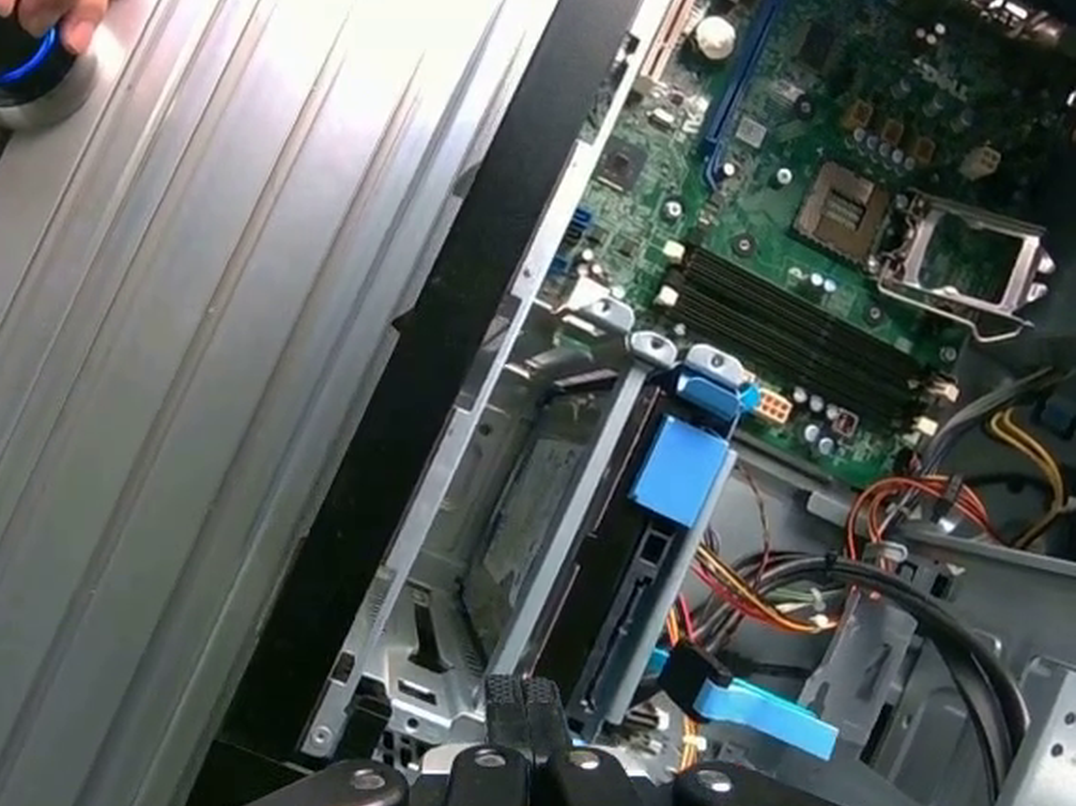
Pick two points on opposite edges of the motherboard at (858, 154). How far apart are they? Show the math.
True span ≈ 20.1 cm
Opposite edges: (747, 365), (936, 10)
Apparent span = √((936 − 747)² + (365 − 10)²) = 402 px
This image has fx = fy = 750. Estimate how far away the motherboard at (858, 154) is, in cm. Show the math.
Distance = focal length × true span / apparent span = 750 × 20.1 / 402 = 37.5 cm
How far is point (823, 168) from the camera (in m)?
0.355
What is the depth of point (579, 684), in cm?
20.7
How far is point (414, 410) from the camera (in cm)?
18.1
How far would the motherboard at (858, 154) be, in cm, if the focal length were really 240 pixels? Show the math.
Distance = focal length × true span / apparent span = 240 × 20.1 / 402 = 12.0 cm
